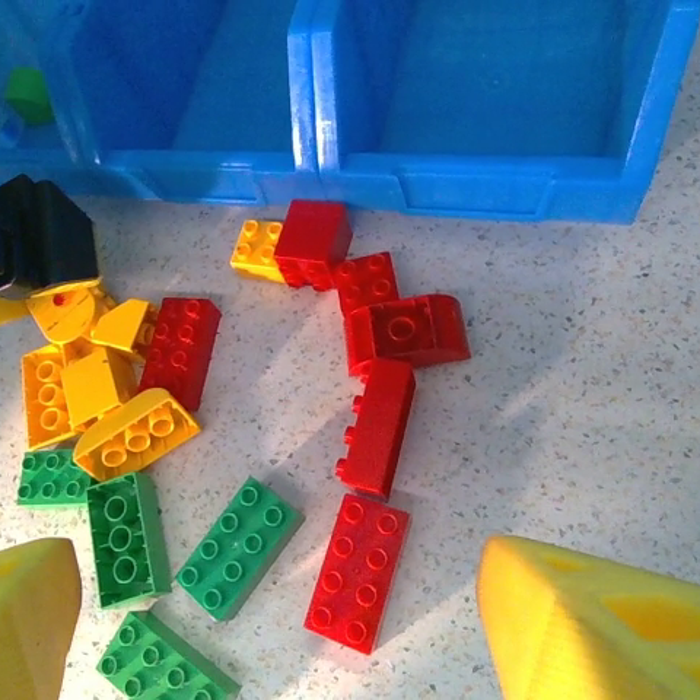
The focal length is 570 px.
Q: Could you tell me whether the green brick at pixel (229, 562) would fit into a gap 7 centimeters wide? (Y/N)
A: Y.
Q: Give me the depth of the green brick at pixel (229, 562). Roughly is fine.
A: 27 centimeters.
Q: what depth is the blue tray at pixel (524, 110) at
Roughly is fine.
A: 34 centimeters.
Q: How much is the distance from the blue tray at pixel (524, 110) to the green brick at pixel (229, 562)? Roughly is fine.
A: 31 centimeters.
